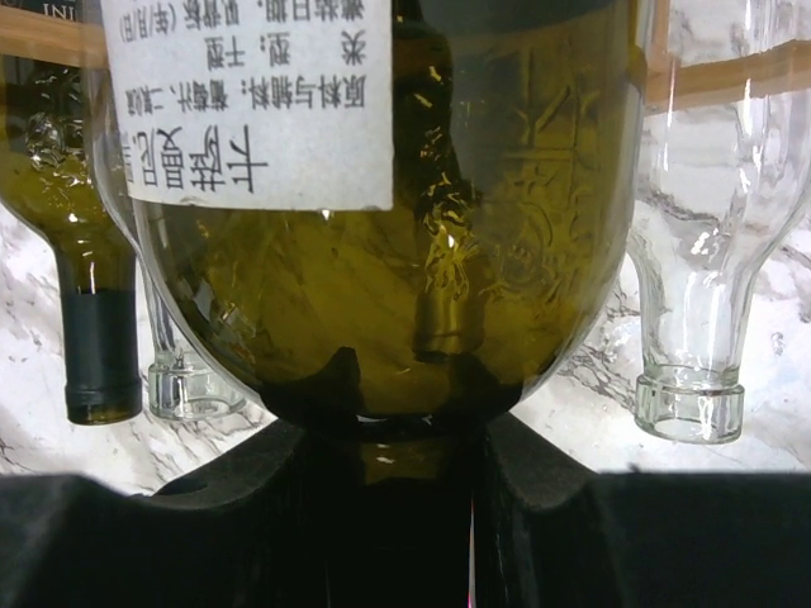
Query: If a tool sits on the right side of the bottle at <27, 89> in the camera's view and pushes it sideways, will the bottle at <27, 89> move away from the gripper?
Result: Yes
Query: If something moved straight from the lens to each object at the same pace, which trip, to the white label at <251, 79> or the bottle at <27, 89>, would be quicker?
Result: The white label
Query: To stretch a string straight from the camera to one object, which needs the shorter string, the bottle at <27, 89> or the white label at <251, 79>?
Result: The white label
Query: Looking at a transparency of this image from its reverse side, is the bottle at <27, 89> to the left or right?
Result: Right
